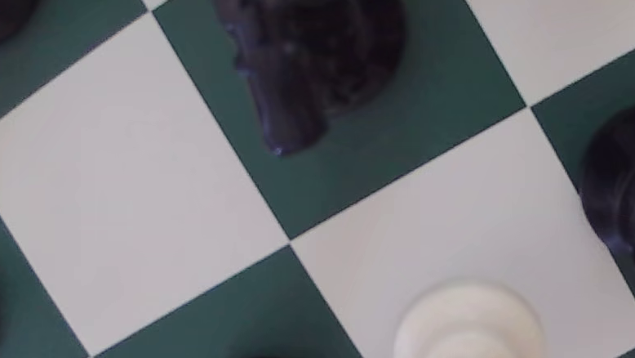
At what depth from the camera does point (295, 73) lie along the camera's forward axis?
96 mm

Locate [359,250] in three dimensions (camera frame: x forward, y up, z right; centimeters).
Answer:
(13.7, -1.0, 0.6)

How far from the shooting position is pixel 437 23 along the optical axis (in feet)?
0.420

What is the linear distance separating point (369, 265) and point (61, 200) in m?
0.045

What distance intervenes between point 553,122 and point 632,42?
0.048ft

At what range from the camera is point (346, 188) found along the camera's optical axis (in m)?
0.135

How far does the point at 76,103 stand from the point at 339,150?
38mm

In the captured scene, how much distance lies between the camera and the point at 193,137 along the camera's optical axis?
136 millimetres

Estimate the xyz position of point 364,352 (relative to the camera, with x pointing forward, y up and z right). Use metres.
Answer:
(0.140, -0.024, 0.006)

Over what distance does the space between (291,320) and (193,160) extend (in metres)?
0.026

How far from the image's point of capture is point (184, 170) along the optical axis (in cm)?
13.8

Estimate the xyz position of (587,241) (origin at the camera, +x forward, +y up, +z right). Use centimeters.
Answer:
(13.2, -0.8, 3.6)

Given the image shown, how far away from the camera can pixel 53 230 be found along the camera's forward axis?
0.470ft

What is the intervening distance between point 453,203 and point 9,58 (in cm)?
6.7

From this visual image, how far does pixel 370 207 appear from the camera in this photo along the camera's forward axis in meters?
0.135

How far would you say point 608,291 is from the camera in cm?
13.3

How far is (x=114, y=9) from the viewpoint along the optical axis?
134 mm

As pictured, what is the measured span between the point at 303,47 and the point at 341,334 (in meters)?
0.056
